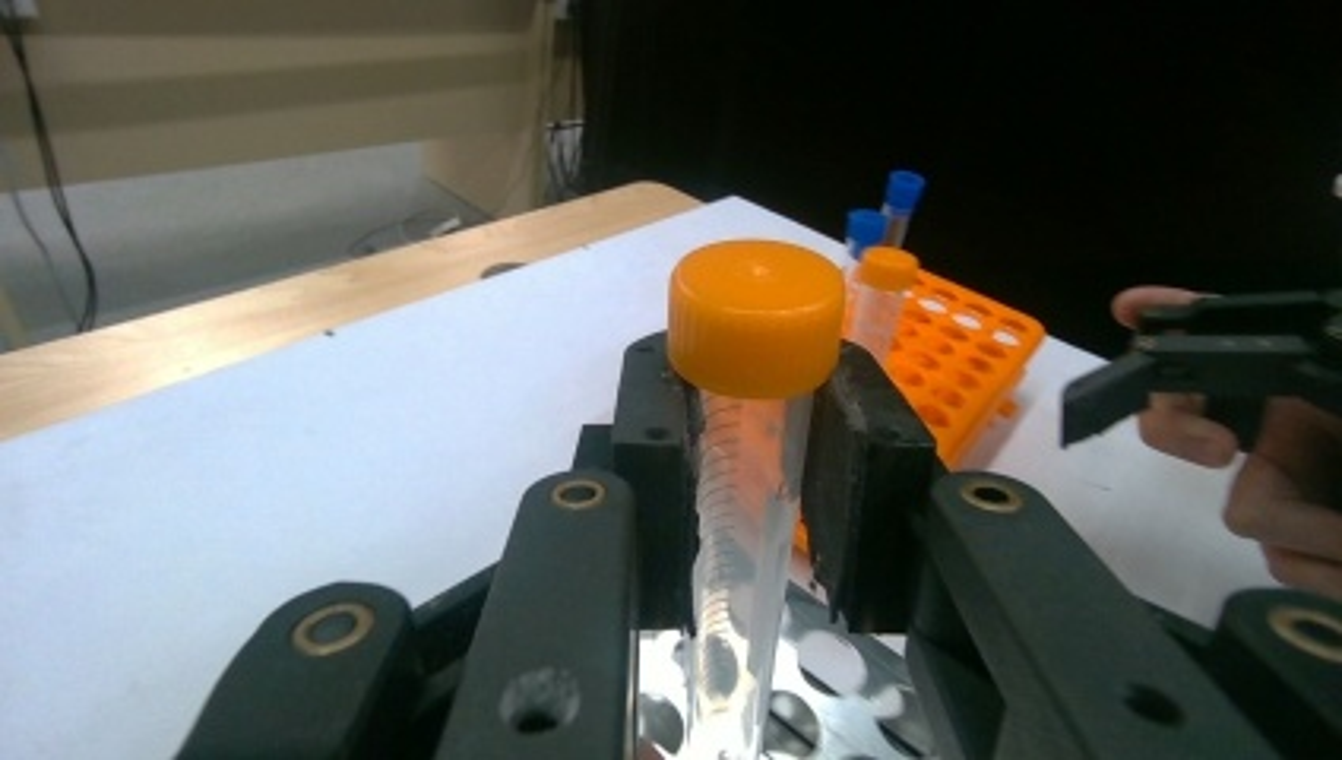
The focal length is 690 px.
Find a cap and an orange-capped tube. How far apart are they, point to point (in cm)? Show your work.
Cap: at (758, 318), depth ≈ 8.1 cm
Orange-capped tube: at (884, 270), depth ≈ 25.7 cm
Gap in the image plane ≈ 7.8 cm
Depth gap = 25.7 − 8.1 = 17.6 cm
Straight-line distance = √(gap in the image plane² + depth gap²) = √(7.8² + 17.6²) = 19.3 cm
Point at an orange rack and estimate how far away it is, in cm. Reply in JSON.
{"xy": [966, 340], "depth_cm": 38.8}
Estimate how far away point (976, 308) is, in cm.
42.5
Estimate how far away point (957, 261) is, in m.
1.112
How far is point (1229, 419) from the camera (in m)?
0.251
